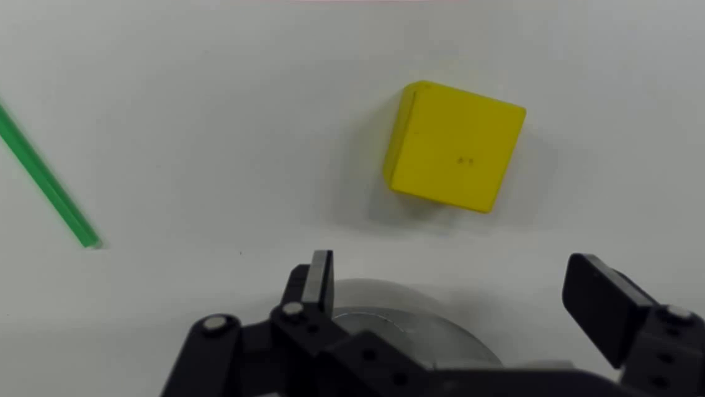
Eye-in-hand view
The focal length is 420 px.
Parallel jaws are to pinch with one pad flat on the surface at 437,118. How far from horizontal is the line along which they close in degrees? 88
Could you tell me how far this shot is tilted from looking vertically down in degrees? 12
